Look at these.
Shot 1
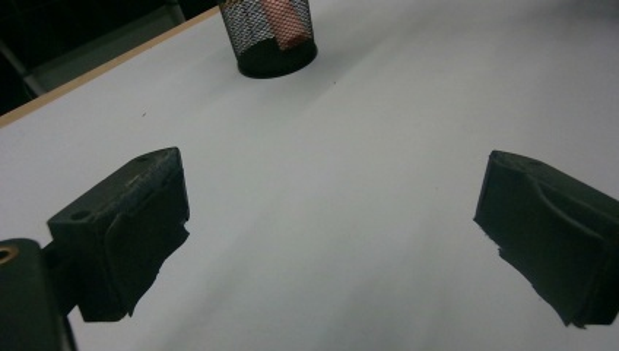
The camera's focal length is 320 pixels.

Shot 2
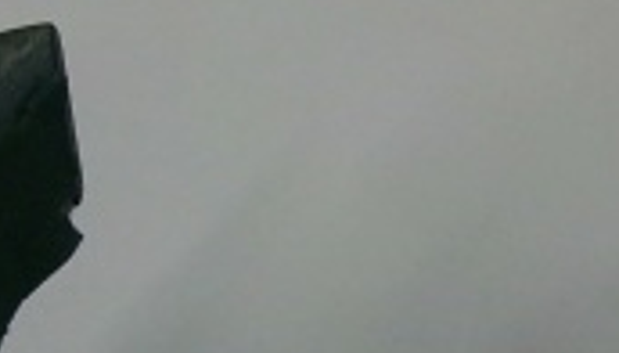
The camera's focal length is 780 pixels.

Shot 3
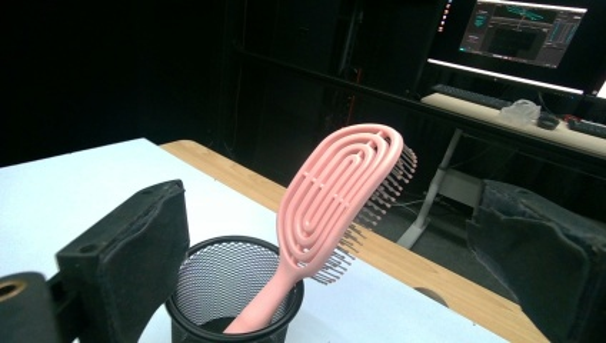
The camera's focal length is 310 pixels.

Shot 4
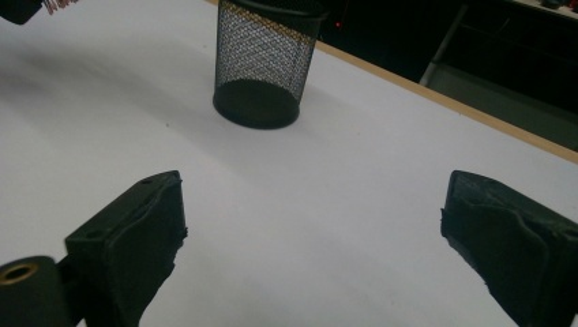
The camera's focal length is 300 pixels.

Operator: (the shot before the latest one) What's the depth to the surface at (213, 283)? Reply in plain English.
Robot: The photo places the surface at (213, 283) at a depth of 24.8 cm.
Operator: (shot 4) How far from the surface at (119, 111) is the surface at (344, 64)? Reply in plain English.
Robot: The surface at (344, 64) and the surface at (119, 111) sit about 29.9 cm from each other.
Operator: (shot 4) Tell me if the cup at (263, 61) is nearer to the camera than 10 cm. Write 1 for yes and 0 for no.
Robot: 0
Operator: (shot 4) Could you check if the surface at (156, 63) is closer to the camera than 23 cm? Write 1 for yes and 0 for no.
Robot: 0
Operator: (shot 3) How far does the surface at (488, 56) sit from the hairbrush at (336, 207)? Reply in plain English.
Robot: The straight-line distance between the hairbrush at (336, 207) and the surface at (488, 56) is 140.6 cm.
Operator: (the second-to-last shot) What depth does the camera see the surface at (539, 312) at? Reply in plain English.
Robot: The range from the camera to the surface at (539, 312) is 6.8 cm.
